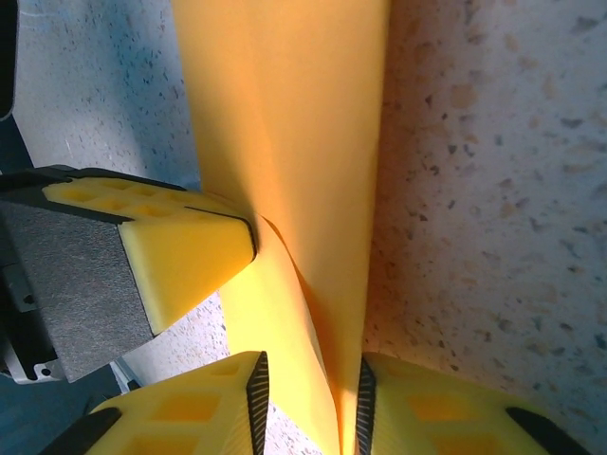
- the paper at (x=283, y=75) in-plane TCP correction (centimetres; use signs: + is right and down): (-0.7, -6.6)
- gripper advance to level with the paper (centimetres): 2.8
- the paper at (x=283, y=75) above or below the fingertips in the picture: above
